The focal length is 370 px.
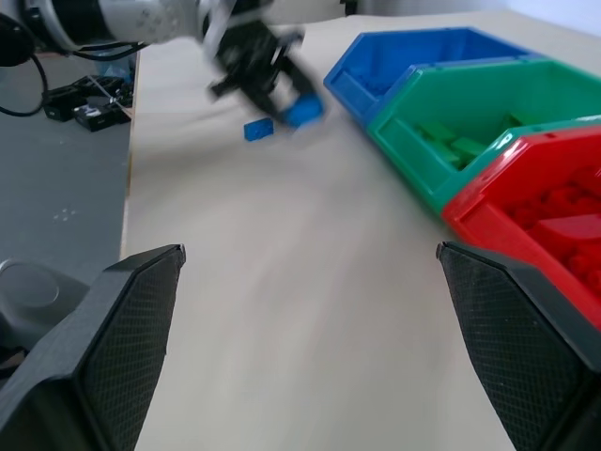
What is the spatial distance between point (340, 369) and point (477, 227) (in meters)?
0.122

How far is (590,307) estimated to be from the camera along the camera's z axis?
17.3cm

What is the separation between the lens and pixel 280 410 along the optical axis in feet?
0.577

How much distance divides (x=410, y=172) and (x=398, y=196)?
23 millimetres

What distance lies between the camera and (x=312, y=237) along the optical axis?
0.266m

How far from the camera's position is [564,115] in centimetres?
32.0

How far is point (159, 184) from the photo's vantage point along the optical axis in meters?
0.317

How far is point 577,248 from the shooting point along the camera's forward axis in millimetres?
202

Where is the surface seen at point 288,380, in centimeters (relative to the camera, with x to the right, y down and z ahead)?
(-0.3, 7.9, 18.7)

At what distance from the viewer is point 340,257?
0.250 metres

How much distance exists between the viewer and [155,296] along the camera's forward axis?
0.264 feet

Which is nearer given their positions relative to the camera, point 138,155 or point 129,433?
point 129,433

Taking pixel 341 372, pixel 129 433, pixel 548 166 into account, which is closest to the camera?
pixel 129 433

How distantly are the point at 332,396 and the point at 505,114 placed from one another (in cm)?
31.4

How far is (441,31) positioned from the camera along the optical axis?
1.360 feet

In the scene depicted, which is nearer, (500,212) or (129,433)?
(129,433)

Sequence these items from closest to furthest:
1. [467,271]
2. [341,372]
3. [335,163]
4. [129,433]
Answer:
[129,433] < [467,271] < [341,372] < [335,163]

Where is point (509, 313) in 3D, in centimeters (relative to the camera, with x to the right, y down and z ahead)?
(4.2, 1.7, 7.1)

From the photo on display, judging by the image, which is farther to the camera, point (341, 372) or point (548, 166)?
point (548, 166)

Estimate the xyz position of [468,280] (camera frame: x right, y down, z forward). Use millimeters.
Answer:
(41, 14, 88)

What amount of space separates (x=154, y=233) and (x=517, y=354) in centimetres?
25.0

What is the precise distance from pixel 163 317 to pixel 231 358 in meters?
0.123

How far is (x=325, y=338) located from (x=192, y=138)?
0.258 metres
